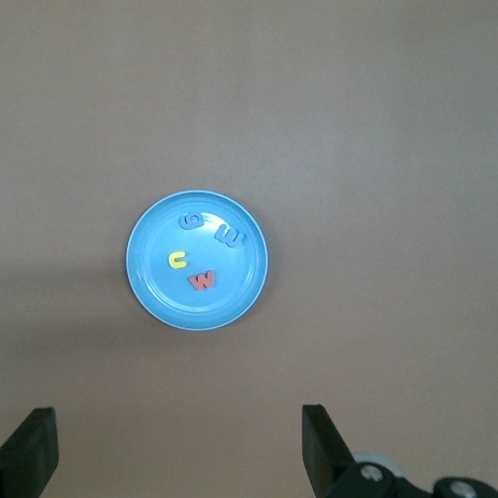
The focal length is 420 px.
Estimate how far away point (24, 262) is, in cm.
60.5
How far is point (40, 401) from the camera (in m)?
0.626
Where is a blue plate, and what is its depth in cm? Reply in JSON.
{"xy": [197, 250], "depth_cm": 59.8}
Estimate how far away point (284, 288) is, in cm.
60.8
